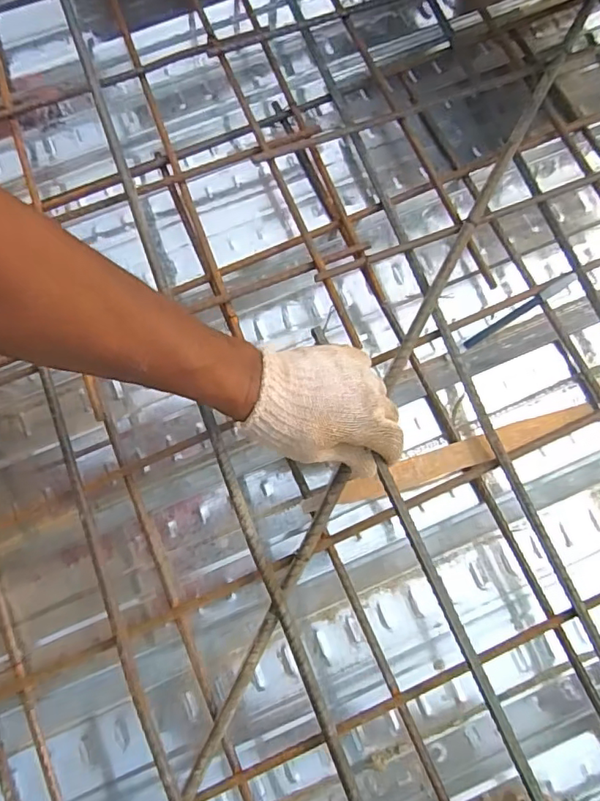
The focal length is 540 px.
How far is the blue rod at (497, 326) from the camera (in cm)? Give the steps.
Edges: (464, 347), (540, 299)
Real size ≈ 9.6 cm
Size in pixels = √((540 − 464)² + (347 − 299)²) = 90 px
Depth = focal length × real size ÷ size in pixels = 540 × 9.6 ÷ 90 = 57.6 cm
